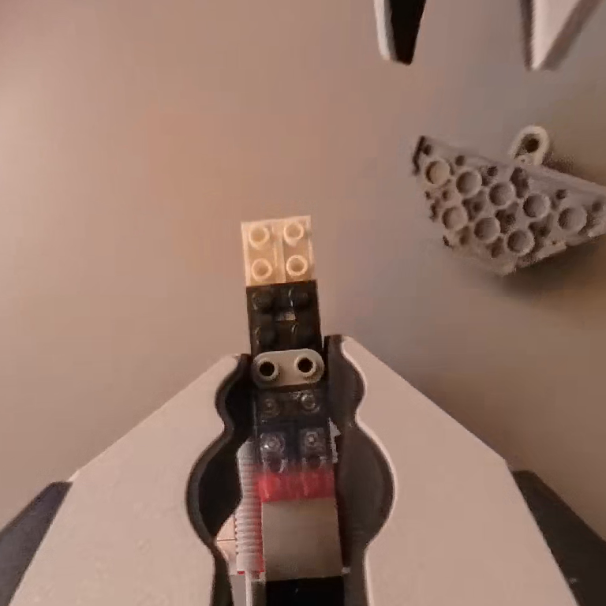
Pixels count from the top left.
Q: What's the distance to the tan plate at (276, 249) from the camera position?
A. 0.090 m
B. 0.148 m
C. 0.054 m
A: B
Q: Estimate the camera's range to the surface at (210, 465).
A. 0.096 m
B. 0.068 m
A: A
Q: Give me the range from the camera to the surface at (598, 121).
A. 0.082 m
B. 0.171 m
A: B
